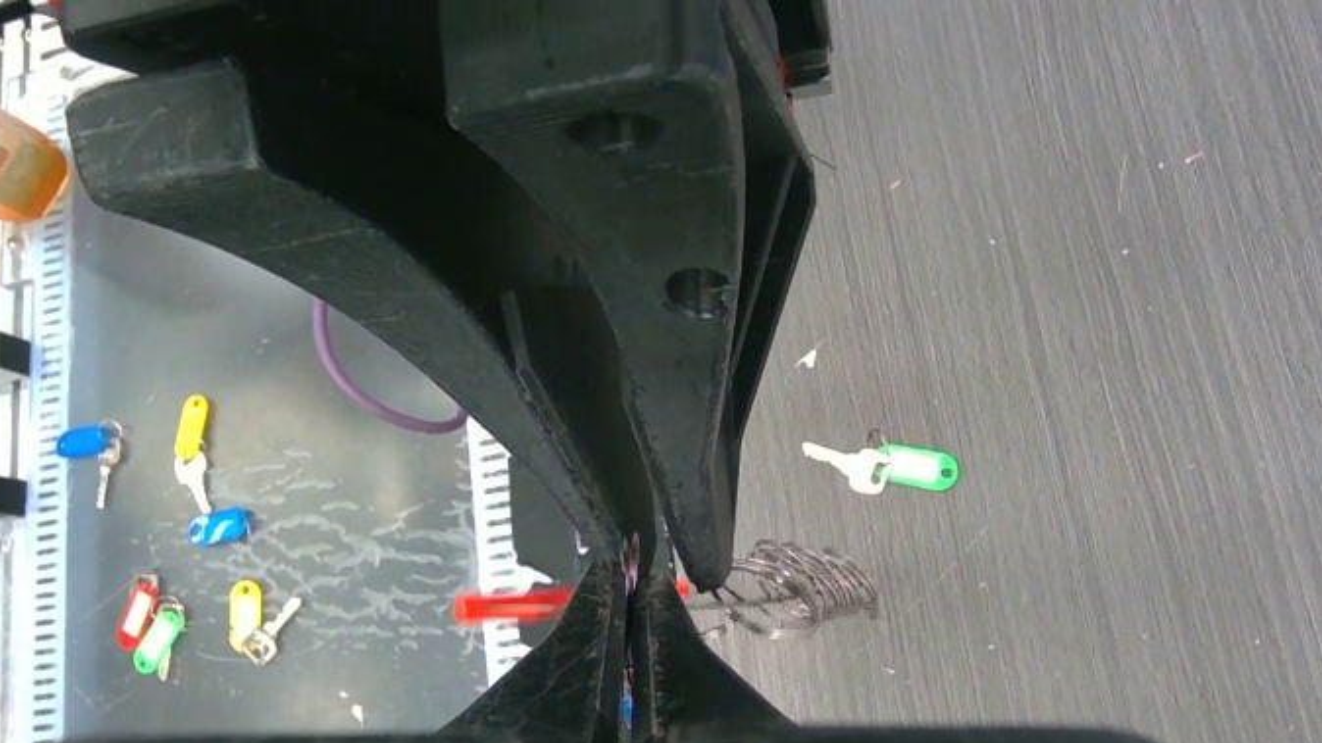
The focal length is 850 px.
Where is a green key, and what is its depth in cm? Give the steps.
Pixel: (920, 469)
Edges: (888, 463), (960, 474)
Span in the image = √((960 − 888)² + (474 − 463)²) = 73 px
True span ≈ 4.1 cm
Depth = focal length × true span / span in the image = 850 × 4.1 / 73 = 47.7 cm
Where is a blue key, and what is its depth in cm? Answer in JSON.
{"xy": [216, 528], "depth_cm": 59.0}
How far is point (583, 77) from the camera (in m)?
0.066
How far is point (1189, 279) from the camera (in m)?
0.473
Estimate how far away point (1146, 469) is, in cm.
46.3
